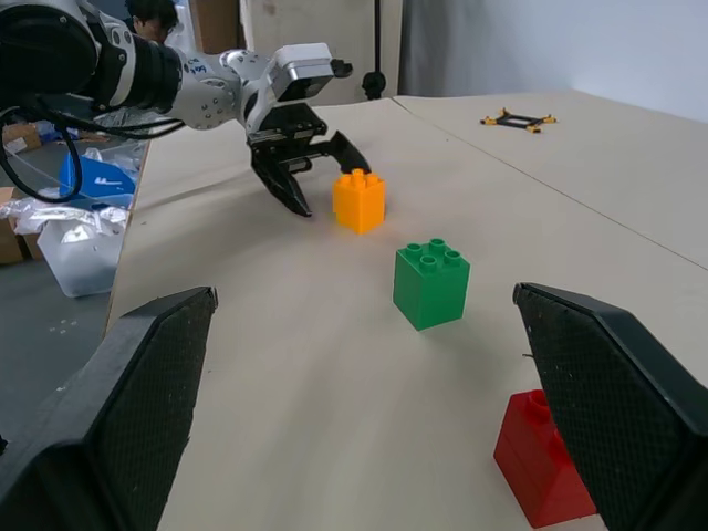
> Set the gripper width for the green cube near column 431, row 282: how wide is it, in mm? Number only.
43
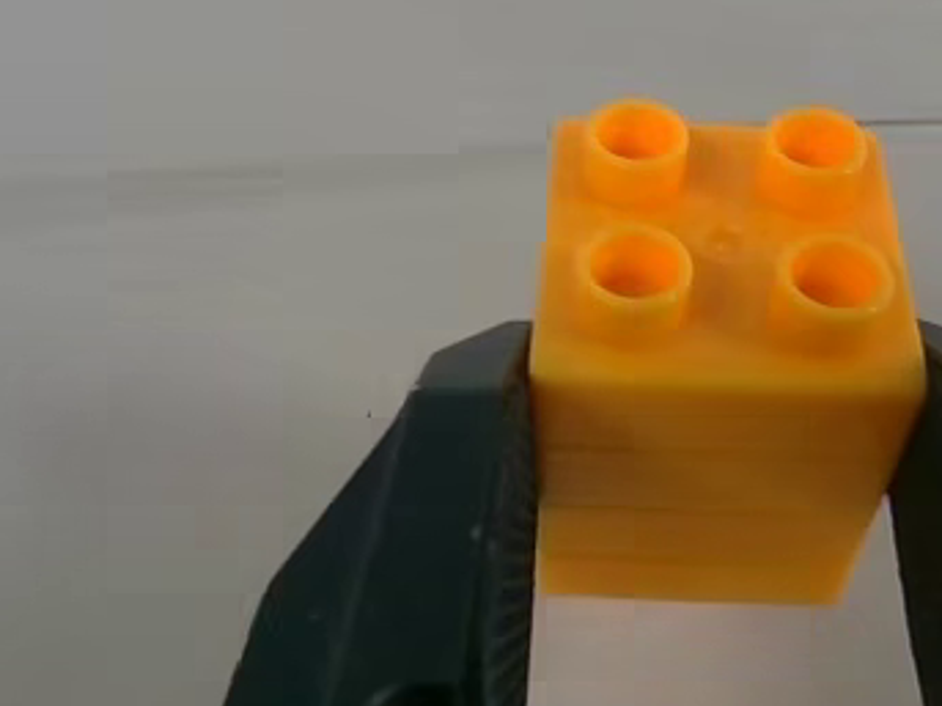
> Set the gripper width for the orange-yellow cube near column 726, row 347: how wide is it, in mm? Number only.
31
